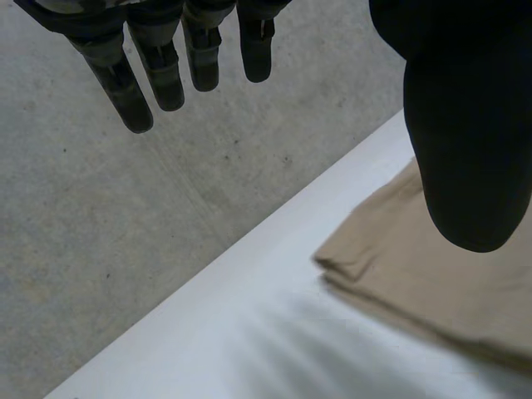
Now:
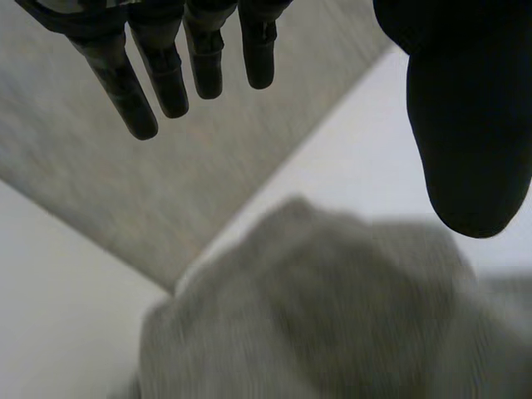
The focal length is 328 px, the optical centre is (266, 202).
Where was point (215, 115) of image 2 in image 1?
[54, 280]
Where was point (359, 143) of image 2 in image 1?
[163, 342]
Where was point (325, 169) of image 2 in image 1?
[130, 362]
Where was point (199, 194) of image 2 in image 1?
[12, 361]
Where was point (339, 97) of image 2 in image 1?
[192, 272]
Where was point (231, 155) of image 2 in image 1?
[63, 320]
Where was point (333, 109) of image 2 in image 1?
[184, 282]
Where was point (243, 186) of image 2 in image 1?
[71, 354]
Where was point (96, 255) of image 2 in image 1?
out of view
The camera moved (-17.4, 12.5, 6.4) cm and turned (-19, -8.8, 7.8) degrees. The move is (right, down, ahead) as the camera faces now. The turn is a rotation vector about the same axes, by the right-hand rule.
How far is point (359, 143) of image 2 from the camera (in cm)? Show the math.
Same point in image 1: (163, 342)
Lens distortion: small
Without the rotation = (163, 342) rotated by (19, 8.8, -7.8) degrees = (233, 231)
Shift in x = 233 - 359 = -126 px
Pixels from centre = 233 - 266 = -33 px
Depth = (focal length * move right - pixels from centre * move ahead) / shift = (328 * (-17.4) - (-33) * 6.4) / (-126) = (-5707.2 - (-211.2)) / (-126) = -5496 / (-126) = 43.6 cm
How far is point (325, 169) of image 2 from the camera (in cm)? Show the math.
Same point in image 1: (130, 362)
Lens distortion: small
Without the rotation = (130, 362) rotated by (19, 8.8, -7.8) degrees = (209, 250)
Shift in x = 209 - 325 = -116 px
Pixels from centre = 209 - 266 = -57 px
Depth = (focal length * move right - pixels from centre * move ahead) / shift = (328 * (-17.4) - (-57) * 6.4) / (-116) = (-5707.2 - (-364.8)) / (-116) = -5342.4 / (-116) = 46.1 cm
